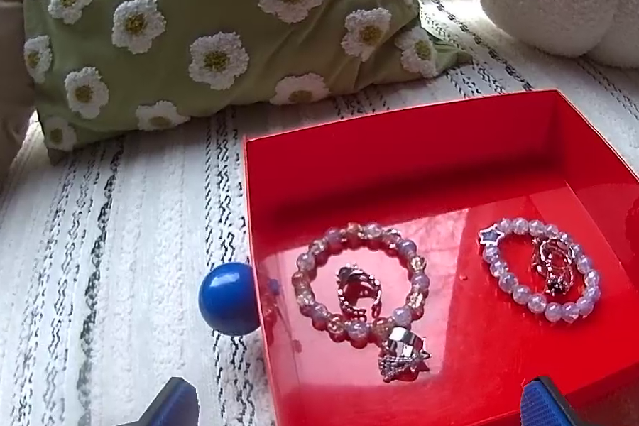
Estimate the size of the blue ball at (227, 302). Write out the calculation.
True span ≈ 3.2 cm
Opposite edges: (223, 264), (232, 335)
Span in the image = sqrt((232 - 223)^2 + (335 - 264)^2) = 72 px
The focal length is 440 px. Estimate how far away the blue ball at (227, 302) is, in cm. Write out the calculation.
Distance from the camera = focal length * true span / span in the image = 440 * 3.2 / 72 = 19.6 cm
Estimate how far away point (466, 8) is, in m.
0.450
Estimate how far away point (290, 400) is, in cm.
19.3
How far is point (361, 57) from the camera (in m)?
0.309
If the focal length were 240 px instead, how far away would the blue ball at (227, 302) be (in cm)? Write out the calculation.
Distance from the camera = focal length * true span / span in the image = 240 * 3.2 / 72 = 10.7 cm
